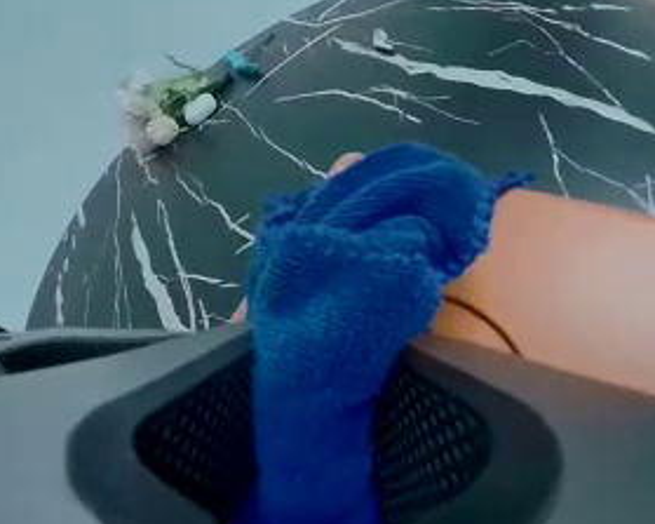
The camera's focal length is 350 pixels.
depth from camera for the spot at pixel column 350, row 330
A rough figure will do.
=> 3 inches.
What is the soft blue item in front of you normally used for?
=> A cloth like this is normally used for wiping or drying things.
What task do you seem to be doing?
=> I seem to be picking up or moving a blue cloth with the gripper.
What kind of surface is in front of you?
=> It is a dark, marble-patterned tabletop with white veins and a curved edge.
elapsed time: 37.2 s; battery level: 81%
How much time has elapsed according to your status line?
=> 37.2 s
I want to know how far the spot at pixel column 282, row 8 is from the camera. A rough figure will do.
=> 44 inches.
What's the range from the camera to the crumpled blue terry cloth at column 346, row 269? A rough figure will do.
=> 3 inches.
